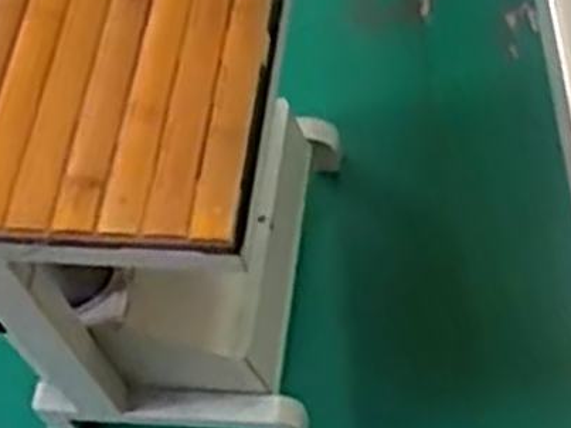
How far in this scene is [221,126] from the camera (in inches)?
34.35

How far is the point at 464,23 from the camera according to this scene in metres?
1.620

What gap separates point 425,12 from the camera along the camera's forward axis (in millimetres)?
1638

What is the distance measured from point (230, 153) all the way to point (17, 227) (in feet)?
0.606

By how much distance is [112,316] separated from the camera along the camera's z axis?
1.125 m

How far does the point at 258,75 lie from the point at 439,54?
0.725 m

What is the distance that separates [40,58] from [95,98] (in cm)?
6.6

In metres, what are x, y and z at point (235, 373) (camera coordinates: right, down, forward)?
(-0.051, 0.166, 1.201)

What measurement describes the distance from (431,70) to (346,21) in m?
0.166

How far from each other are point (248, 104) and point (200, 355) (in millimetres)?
372

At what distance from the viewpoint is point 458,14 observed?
5.350 feet

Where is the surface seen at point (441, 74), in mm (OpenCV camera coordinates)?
(222, -200, 1592)

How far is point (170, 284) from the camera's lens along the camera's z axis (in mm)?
1141

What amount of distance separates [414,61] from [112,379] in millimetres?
679

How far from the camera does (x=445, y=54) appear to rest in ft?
5.256

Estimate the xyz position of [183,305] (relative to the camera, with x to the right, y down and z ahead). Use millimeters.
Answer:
(-100, 90, 1143)

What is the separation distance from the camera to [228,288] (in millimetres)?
1176

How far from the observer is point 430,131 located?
5.175ft
